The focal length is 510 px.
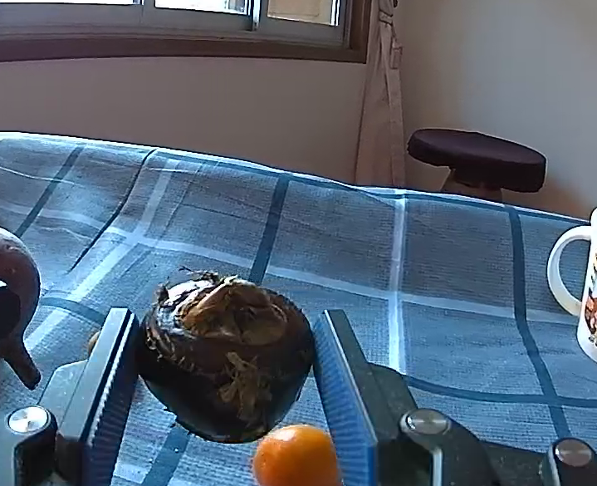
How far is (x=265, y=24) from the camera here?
73.03 inches

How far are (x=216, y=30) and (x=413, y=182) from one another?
1.260 m

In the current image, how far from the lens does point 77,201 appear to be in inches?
16.50

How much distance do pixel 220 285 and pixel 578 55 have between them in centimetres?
244.0

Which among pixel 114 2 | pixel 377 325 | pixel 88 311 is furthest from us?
pixel 114 2

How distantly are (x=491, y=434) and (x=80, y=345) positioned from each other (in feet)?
0.780

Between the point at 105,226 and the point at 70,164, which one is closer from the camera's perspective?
the point at 105,226

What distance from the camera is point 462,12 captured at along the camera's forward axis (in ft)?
7.404

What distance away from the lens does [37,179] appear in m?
0.436

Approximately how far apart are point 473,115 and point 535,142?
342 mm

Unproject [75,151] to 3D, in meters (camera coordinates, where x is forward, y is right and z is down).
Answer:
(0.461, -0.218, -0.088)

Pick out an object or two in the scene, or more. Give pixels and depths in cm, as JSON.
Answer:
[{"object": "dark fruit", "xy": [228, 359], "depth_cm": 10.8}]

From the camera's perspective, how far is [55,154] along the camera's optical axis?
18.03 inches

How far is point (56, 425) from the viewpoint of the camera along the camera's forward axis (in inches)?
2.96

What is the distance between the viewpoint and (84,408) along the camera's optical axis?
7.9 cm

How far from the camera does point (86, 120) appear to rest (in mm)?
1335

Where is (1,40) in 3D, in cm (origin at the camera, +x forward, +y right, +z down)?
(104.5, -73.7, -50.2)

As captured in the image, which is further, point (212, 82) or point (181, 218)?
point (212, 82)
